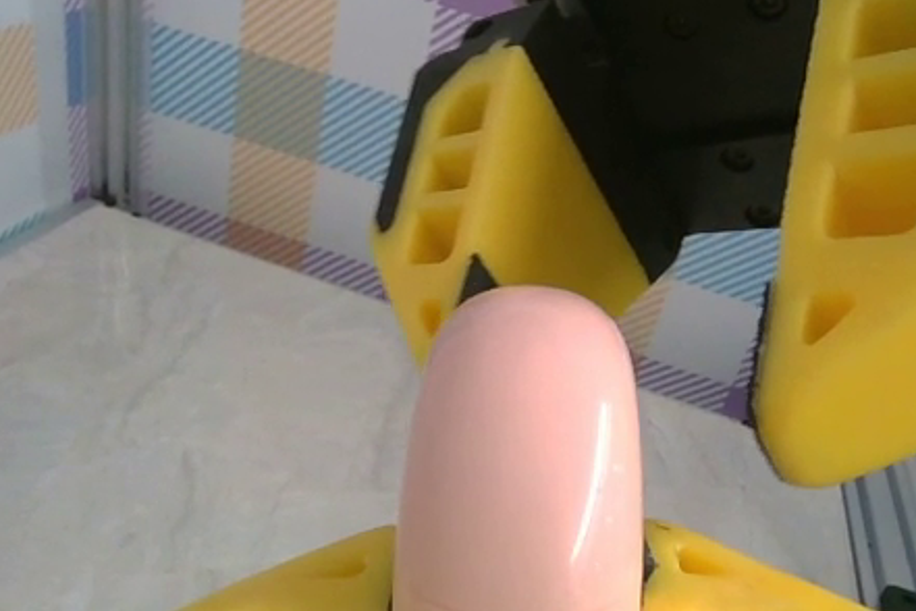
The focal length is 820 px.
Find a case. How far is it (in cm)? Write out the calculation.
Pixel: (520, 474)
Opposite edges: (397, 525), (642, 525)
Apparent span = 642 - 397 = 245 px
Real span ≈ 1.9 cm
Depth = focal length * real span / apparent span = 820 * 1.9 / 245 = 6.4 cm
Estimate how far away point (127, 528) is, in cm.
47.1
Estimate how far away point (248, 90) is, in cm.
76.1
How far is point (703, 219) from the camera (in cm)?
17.6
